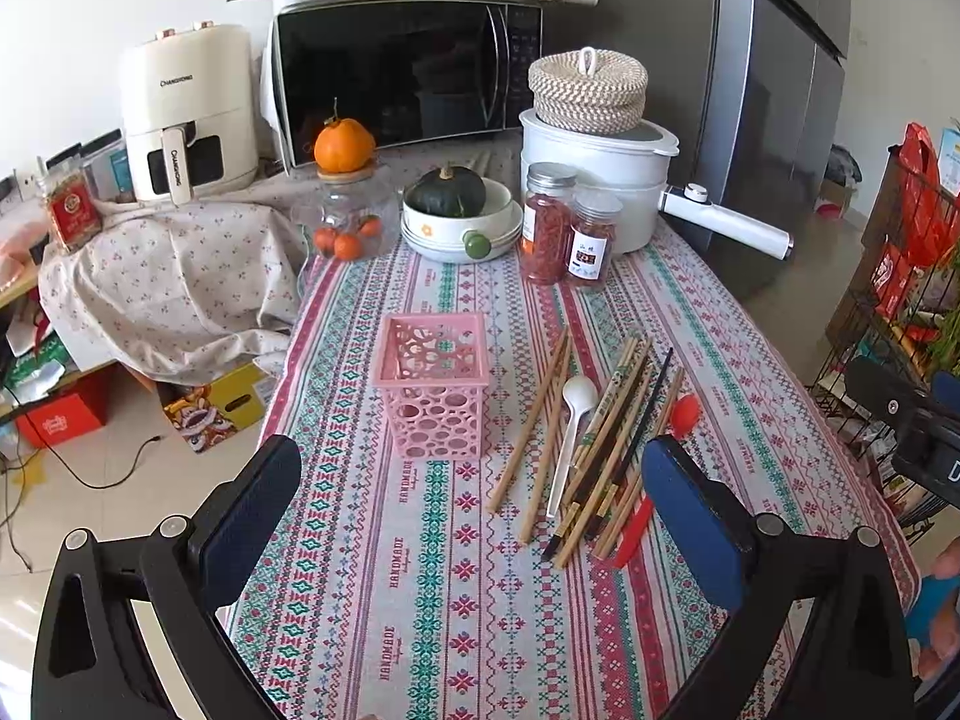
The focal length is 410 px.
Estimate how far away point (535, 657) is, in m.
0.195
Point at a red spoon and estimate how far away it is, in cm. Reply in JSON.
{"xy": [684, 414], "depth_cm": 34.1}
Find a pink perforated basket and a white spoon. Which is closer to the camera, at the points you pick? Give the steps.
Pink perforated basket: at (434, 384), depth ~ 25.7 cm
White spoon: at (570, 425), depth ~ 34.6 cm
Compare the depths: 25.7 < 34.6
Answer: pink perforated basket
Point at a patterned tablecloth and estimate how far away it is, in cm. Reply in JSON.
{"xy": [432, 616], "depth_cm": 21.9}
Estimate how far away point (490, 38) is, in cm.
56.0
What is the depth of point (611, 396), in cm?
36.6
